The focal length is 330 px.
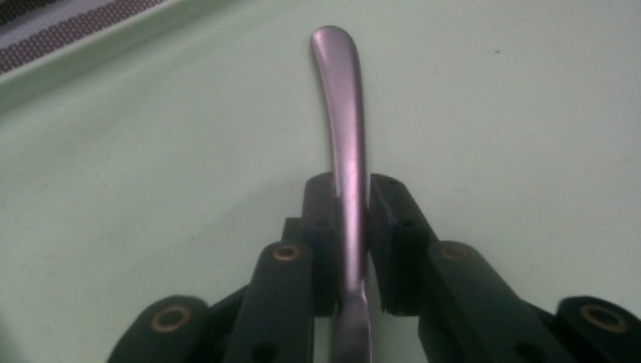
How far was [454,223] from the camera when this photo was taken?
0.392ft

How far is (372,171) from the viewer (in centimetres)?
10.5

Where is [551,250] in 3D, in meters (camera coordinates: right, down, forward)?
(0.085, 0.025, 0.121)

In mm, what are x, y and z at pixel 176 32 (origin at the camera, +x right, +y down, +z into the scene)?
(-57, -59, 129)

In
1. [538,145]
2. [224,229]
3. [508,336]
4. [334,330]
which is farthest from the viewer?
[538,145]

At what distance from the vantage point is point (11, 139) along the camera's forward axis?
0.109 metres

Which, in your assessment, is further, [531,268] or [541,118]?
[541,118]

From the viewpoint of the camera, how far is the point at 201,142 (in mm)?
117

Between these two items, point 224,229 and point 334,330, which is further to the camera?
point 224,229

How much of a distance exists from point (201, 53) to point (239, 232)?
2.90 inches

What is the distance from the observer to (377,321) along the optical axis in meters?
0.088

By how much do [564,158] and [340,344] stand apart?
0.122m

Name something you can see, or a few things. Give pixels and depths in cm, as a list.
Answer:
- metal utensil handle (343, 129): 11.1 cm

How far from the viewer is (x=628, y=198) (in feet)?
0.437

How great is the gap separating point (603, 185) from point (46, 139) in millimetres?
211

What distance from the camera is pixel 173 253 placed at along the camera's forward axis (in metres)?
0.104

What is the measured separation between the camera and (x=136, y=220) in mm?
106

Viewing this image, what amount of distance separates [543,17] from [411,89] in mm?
91
